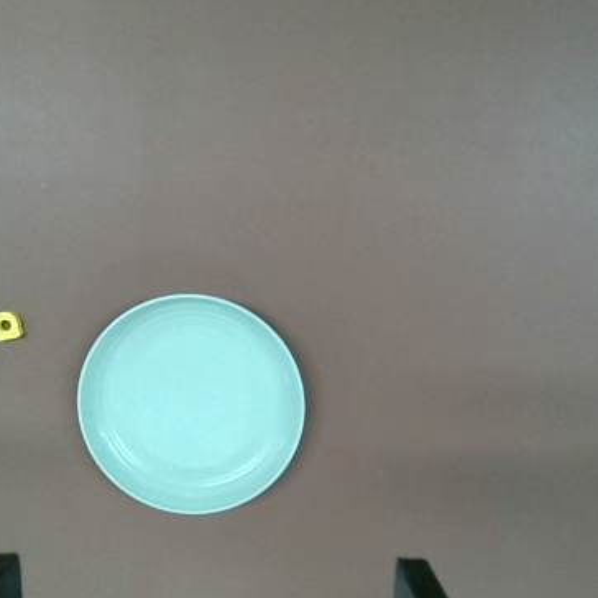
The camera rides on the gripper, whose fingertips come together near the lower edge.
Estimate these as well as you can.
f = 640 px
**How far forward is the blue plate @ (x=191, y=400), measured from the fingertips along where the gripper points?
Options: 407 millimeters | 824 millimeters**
407 millimeters

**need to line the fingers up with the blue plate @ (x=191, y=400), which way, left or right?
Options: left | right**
left

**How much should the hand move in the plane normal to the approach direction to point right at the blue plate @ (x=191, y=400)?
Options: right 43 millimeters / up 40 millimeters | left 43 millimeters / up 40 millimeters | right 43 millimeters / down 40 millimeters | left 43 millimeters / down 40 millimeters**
left 43 millimeters / down 40 millimeters

